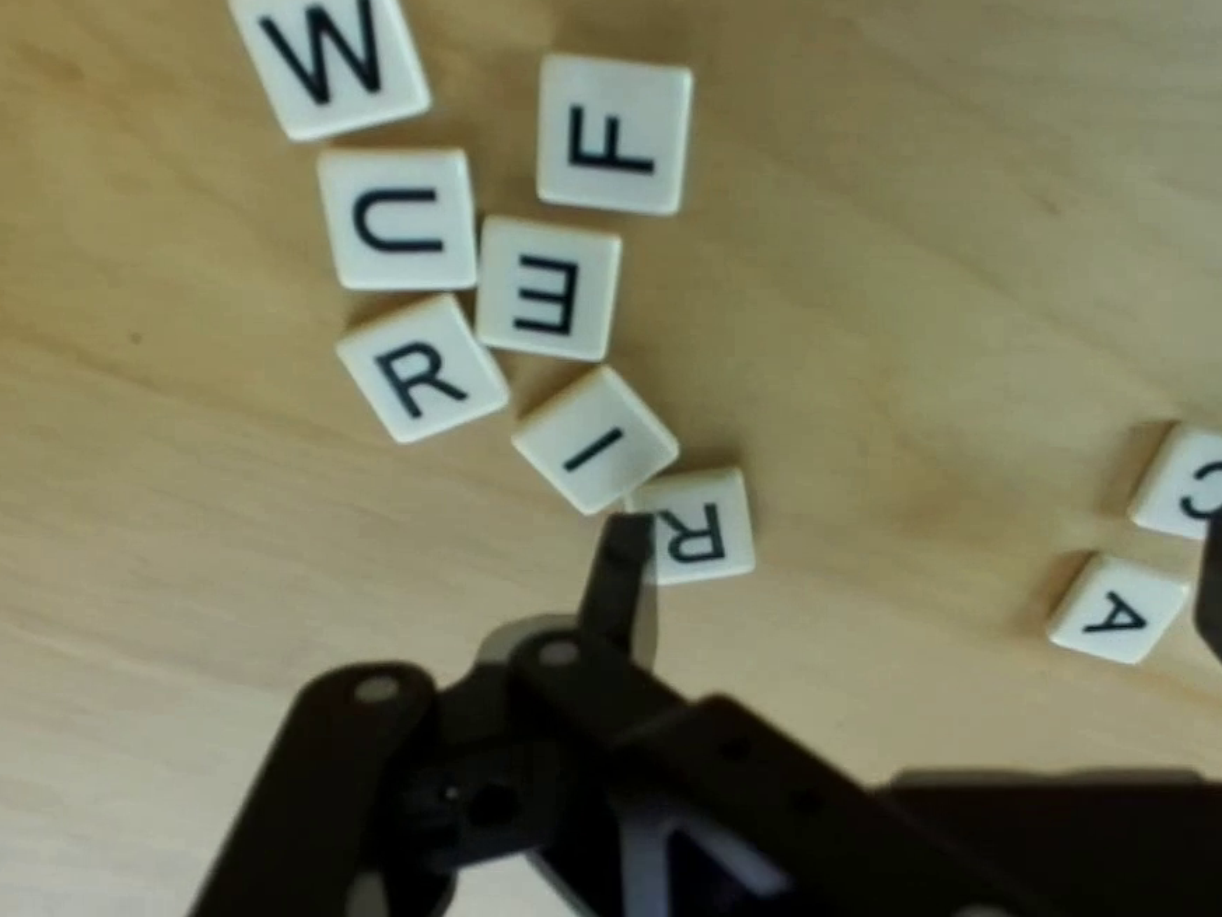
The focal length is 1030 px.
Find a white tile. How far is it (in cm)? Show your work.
Location: (321, 18)
Edge pixels: (258, 71), (404, 22)
Span in the image = sqrt((404 - 258)**2 + (71 - 22)**2) = 154 px
Actual span ~ 1.9 cm
Depth = focal length * actual span / span in the image = 1030 * 1.9 / 154 = 12.7 cm
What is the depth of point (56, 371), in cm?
14.8
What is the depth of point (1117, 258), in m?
0.149
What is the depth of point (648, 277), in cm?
14.6
